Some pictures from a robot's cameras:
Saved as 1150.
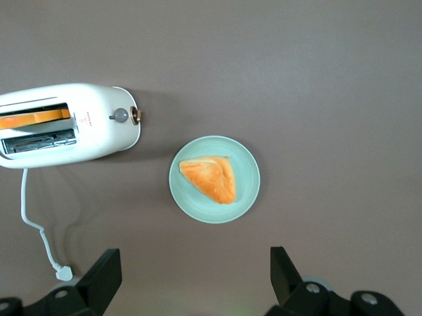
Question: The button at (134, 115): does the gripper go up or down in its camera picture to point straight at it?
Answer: up

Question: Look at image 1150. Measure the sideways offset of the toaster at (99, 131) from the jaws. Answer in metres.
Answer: left by 0.176

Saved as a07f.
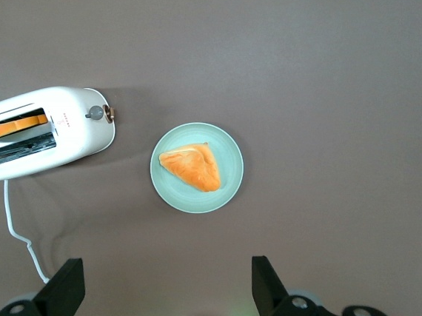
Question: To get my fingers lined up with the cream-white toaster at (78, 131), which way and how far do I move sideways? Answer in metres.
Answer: left by 0.171

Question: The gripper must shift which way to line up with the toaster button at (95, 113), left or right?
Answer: left

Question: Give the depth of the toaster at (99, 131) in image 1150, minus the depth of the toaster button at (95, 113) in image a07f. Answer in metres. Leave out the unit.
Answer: -0.073

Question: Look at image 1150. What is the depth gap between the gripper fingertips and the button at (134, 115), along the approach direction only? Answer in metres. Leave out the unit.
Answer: 0.378

